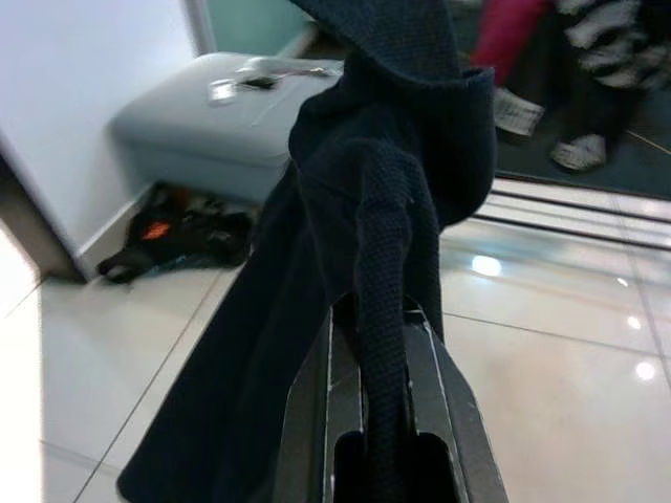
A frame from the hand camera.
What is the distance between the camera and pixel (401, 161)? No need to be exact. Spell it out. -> nine centimetres
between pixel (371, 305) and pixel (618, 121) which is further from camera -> pixel (618, 121)
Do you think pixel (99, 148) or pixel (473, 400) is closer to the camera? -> pixel (473, 400)
